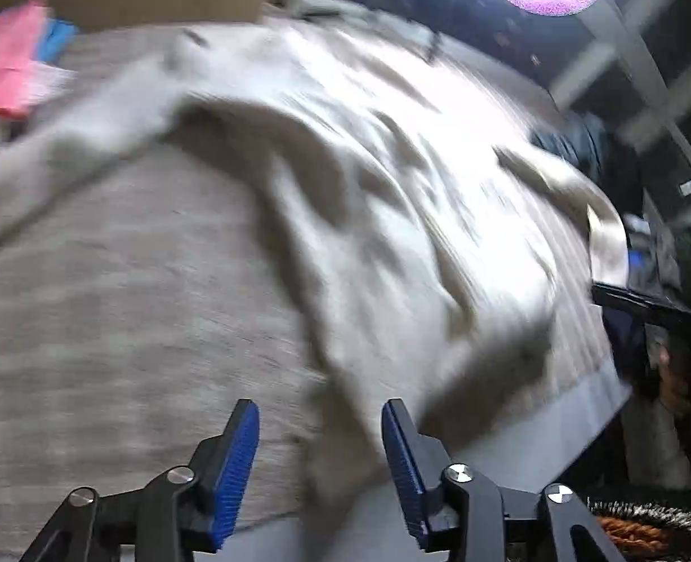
1. What is the depth value of point (123, 104)? Use a full sentence.
Relative to the camera, point (123, 104) sits at a depth of 215 millimetres.
2. how far apart point (329, 450) and point (123, 104)
Use a full sentence.
The vector from point (329, 450) to point (123, 104) has a length of 301 millimetres.
3. Guess how far point (580, 159) is from the lens. Use a full sentence.
The depth at point (580, 159) is 407 millimetres.
